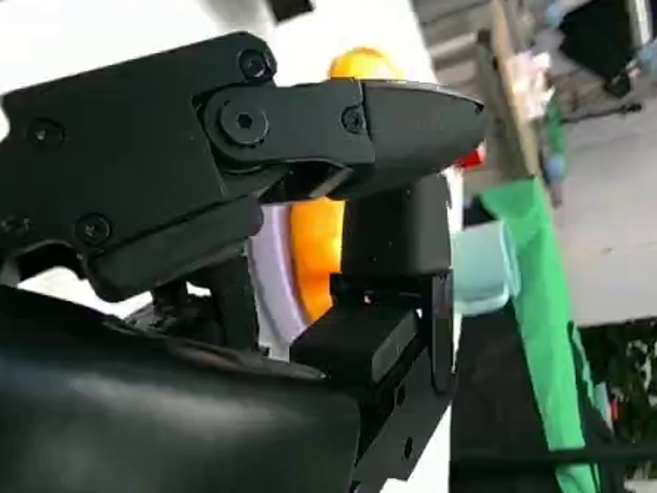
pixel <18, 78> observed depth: 20.1cm.
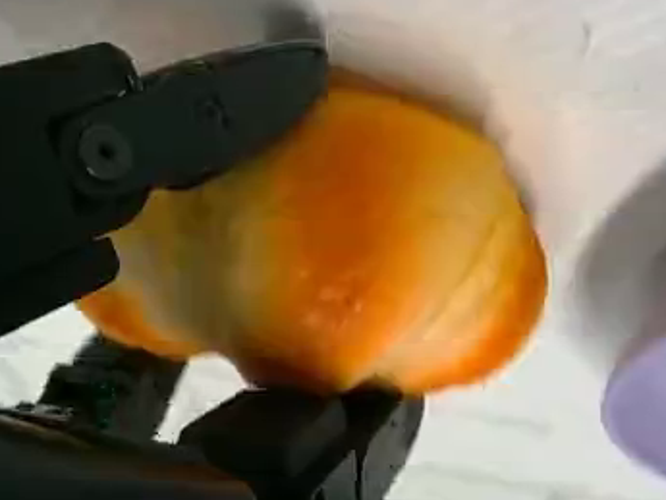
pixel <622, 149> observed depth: 15.1cm.
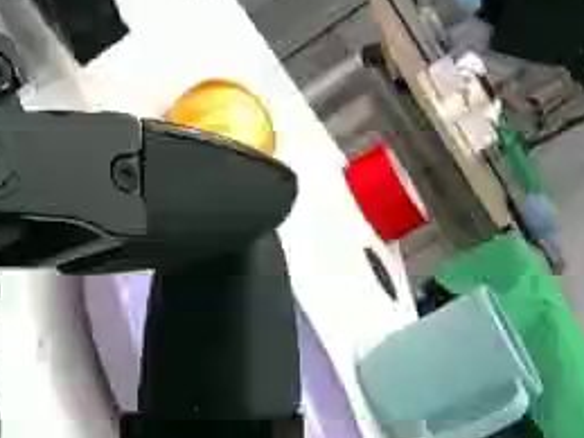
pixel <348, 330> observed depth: 62.7cm.
